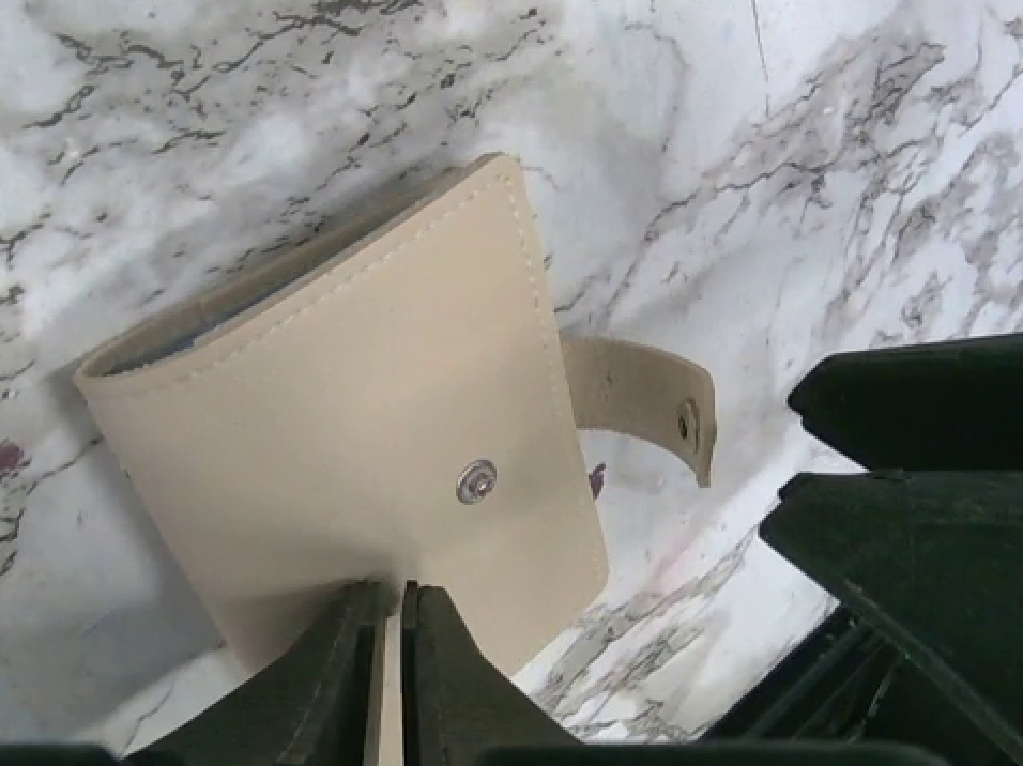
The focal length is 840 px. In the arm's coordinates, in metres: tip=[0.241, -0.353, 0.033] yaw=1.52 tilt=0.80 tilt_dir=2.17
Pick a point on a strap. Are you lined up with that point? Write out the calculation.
Strap: at (649, 403)
Where the gripper would land if it went straight down: (389, 602)
Offset right in the picture ≈ 0.057 m
Offset up in the picture ≈ 0.028 m
Picture right, in the arm's axes = (cos(yaw), sin(yaw)) = (cos(1.52), sin(1.52)) = (0.051, 0.999)
Picture up, in the arm's axes = (-sin(yaw), cos(yaw)) = (-0.999, 0.051)
Move = offset right * picture right + offset up * picture up = 0.057 * (0.051, 0.999) + 0.028 * (-0.999, 0.051) = (-0.025, 0.058) m
Target = tip + move = (0.241, -0.353) + (-0.025, 0.058) = (0.216, -0.295) m
Distance to move = sqrt((-0.025)^2 + 0.058^2) = 0.063 m
Lined up (within 0.02 m)? 0.063 >= 0.02, so no
